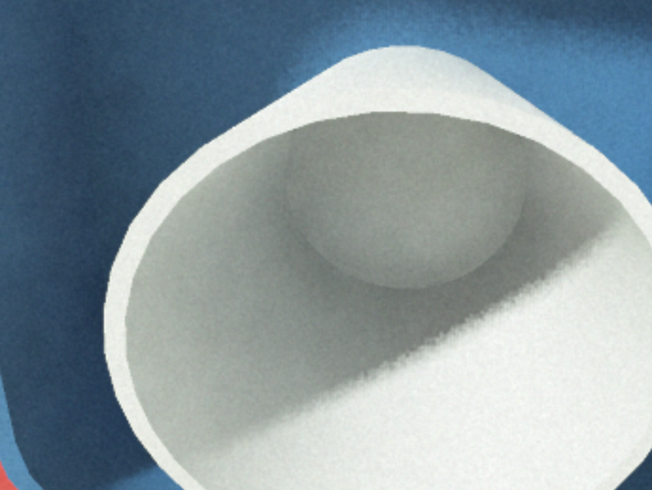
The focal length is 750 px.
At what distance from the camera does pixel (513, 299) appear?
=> It's roughly 17.0 cm from the lens.
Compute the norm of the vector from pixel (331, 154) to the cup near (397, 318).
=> Just about 4.3 cm.
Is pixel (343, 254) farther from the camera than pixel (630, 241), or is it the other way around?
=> Pixel (343, 254) lies farther out.
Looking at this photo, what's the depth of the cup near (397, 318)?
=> Its depth is about 18.4 cm.
